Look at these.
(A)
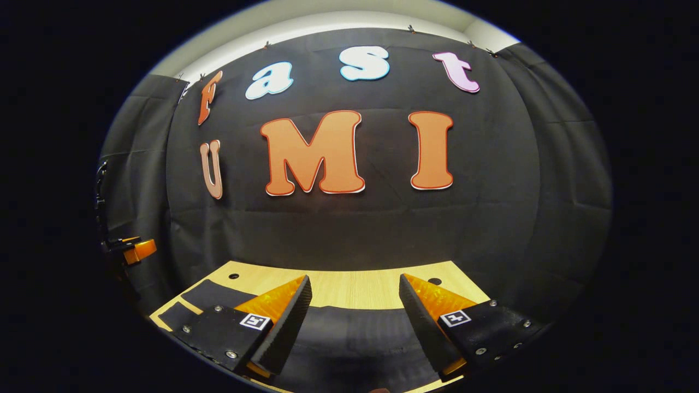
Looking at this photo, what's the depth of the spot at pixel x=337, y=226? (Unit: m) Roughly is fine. 0.62
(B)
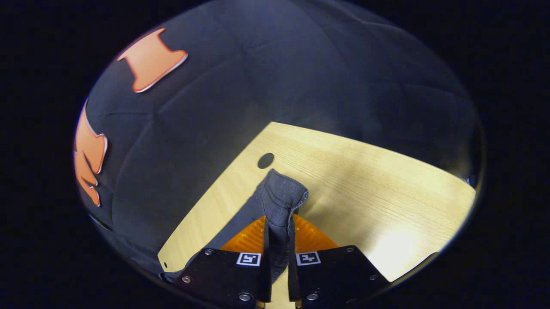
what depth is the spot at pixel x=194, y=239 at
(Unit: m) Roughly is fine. 0.32
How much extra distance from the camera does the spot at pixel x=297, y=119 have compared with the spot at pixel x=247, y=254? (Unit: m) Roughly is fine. 0.51
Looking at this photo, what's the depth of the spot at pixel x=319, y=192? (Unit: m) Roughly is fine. 0.24
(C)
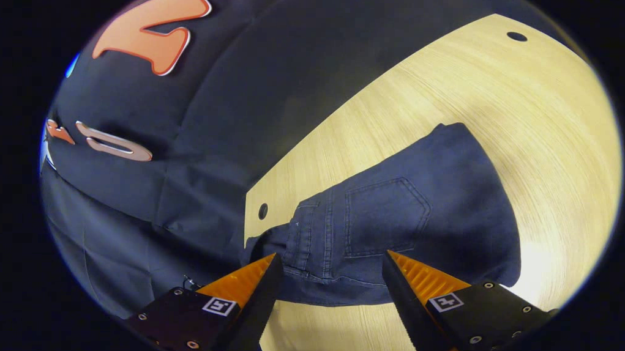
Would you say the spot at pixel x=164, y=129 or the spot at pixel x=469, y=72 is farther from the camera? spot at pixel x=164, y=129
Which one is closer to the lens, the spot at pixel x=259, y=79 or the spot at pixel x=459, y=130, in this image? spot at pixel x=459, y=130
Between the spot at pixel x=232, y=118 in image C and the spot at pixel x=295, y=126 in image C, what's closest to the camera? spot at pixel x=232, y=118 in image C
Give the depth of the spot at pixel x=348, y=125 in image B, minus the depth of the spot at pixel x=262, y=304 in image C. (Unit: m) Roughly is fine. 0.43
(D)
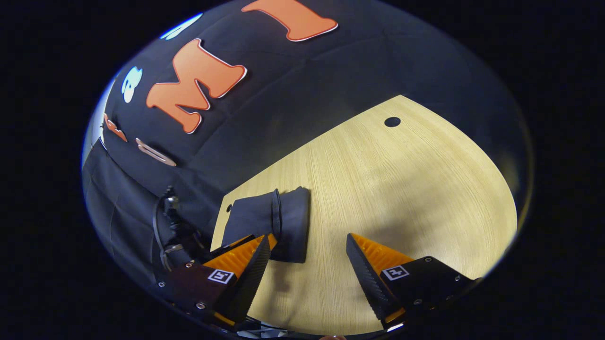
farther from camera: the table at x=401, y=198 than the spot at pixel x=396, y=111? No
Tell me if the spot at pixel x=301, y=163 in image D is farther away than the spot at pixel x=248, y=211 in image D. Yes
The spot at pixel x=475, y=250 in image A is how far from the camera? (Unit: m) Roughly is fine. 0.64
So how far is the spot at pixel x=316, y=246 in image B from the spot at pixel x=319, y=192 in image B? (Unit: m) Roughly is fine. 0.17
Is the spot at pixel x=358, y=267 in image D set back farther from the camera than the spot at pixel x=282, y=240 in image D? No
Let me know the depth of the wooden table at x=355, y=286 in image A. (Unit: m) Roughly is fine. 0.57
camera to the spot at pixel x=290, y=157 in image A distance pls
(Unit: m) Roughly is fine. 0.55
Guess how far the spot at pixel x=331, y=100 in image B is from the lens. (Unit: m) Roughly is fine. 0.47
